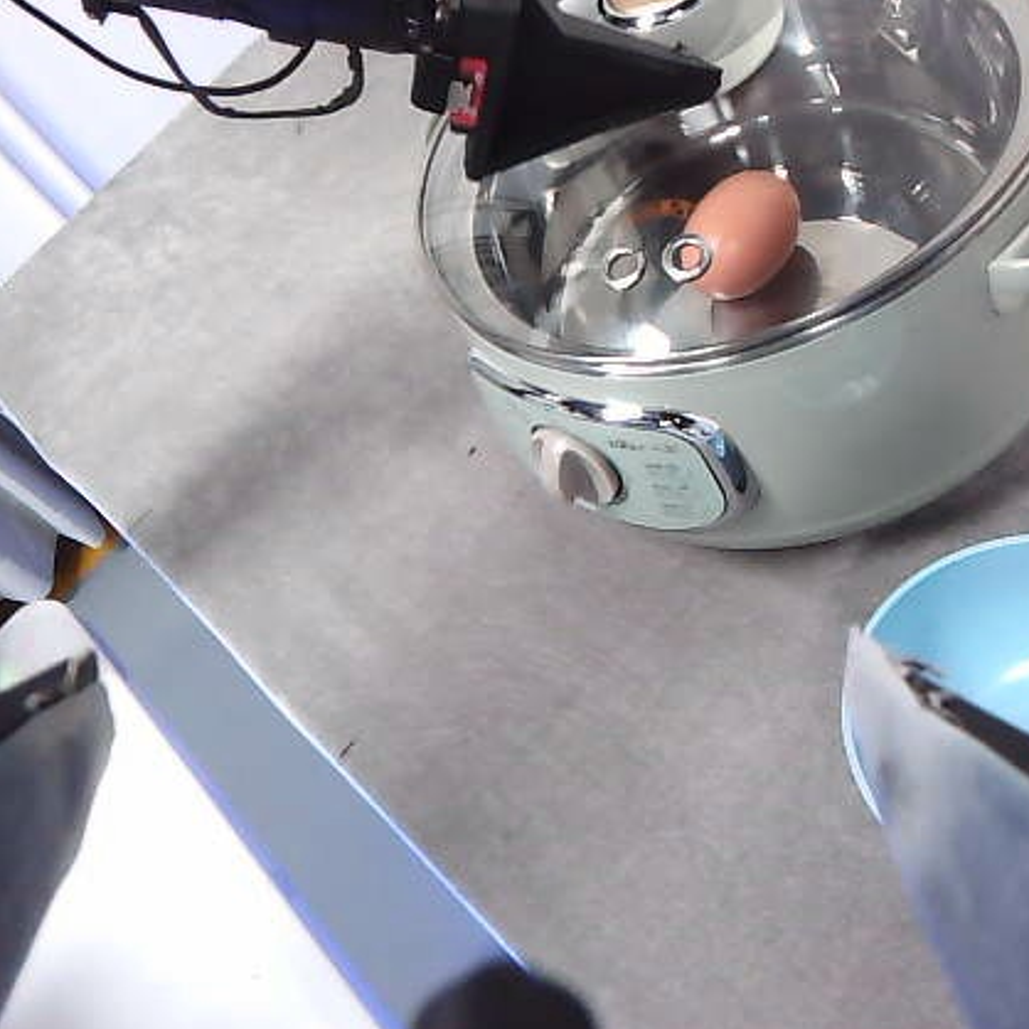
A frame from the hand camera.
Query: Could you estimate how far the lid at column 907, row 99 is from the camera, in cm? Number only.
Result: 44.9
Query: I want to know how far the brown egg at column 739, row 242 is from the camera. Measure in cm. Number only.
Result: 43.9
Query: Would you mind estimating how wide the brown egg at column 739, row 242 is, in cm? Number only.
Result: 4.2
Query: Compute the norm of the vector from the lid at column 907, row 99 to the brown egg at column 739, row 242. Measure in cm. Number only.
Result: 9.2
